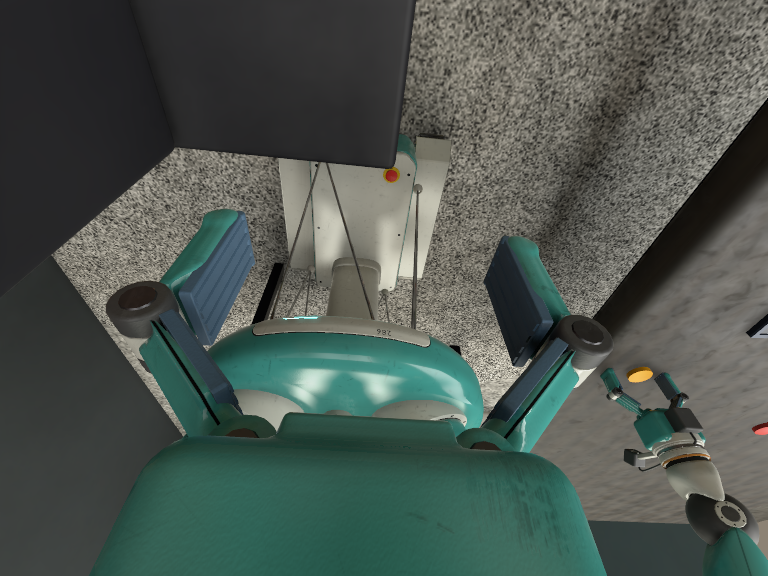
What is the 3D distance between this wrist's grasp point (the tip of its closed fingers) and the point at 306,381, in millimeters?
413

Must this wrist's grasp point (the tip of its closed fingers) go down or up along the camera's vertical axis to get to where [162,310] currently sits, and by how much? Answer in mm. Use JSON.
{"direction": "down", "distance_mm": 22}

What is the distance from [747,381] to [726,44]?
90.9 cm

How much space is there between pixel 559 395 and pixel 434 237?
129.7cm

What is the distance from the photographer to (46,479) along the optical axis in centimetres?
149.4

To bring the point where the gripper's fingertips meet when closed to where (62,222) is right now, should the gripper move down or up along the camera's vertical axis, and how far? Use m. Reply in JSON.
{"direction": "up", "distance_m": 0.062}

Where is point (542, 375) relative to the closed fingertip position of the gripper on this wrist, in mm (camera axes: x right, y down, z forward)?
(44, 38, -51)

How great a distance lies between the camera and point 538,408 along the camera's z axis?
83mm

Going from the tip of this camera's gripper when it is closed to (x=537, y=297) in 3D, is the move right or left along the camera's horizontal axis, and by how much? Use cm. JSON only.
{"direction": "right", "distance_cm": 5.2}

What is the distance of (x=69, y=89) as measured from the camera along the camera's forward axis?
400mm

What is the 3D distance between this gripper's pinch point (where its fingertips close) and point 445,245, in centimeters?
128.3

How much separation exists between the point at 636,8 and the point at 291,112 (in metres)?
0.946

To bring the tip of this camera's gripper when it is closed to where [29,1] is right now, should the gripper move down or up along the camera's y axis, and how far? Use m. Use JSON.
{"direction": "up", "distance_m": 0.278}

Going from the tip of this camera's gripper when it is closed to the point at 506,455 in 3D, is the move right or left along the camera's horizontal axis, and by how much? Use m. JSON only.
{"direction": "right", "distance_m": 0.025}

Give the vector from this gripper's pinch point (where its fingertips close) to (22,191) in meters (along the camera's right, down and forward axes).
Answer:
(-0.376, -0.085, 0.219)

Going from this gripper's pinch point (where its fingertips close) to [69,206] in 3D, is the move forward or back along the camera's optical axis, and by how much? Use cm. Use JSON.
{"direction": "forward", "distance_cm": 27.7}

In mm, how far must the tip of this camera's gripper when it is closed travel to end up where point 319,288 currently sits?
1450

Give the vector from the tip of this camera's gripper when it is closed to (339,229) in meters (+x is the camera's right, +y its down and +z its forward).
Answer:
(-0.138, -0.170, 0.939)

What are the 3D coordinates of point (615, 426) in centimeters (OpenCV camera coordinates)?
(54.4, 32.5, 79.2)

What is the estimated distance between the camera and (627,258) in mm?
1422
